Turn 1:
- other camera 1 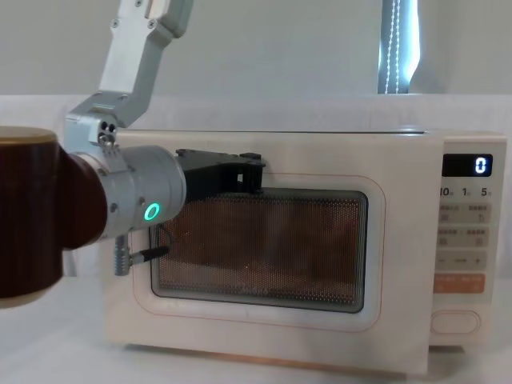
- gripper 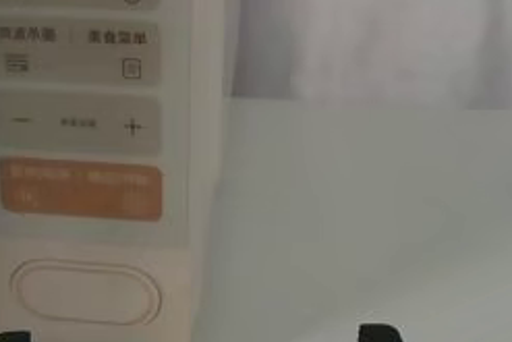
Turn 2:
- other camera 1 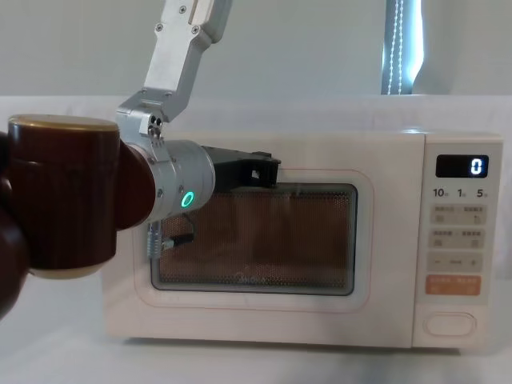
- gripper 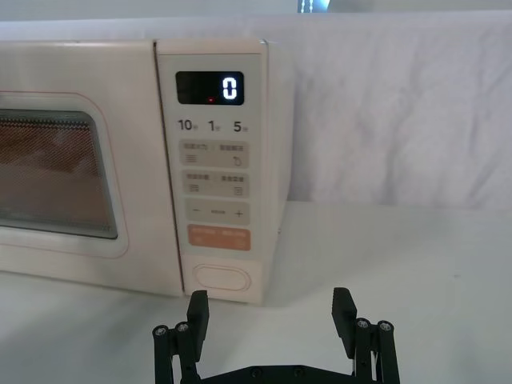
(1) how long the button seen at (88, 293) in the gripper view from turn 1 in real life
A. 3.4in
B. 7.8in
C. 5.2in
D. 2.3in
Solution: D
